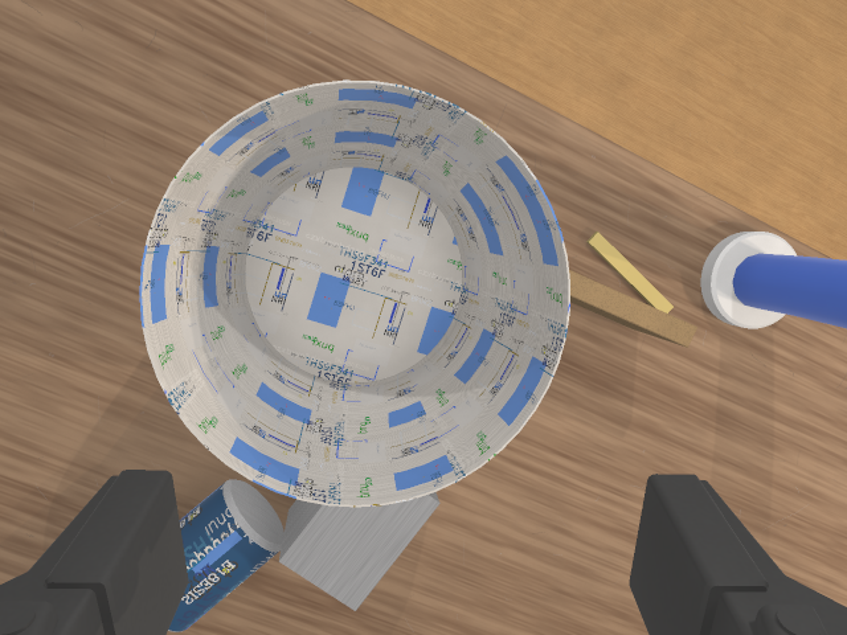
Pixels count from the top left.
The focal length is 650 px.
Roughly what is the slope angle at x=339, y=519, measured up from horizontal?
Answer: 0 degrees
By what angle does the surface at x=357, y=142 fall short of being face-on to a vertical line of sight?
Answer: 81 degrees
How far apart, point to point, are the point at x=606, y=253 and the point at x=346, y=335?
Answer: 0.246 m
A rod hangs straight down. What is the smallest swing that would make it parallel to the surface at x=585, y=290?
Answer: 90 degrees
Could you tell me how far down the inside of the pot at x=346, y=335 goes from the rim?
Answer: 0.206 m
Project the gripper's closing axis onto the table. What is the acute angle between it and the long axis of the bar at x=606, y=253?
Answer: 42 degrees
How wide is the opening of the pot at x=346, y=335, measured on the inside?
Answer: 0.236 m
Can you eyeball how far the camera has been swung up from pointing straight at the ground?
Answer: 10 degrees
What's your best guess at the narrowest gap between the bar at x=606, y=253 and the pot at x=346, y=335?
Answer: 0.114 m
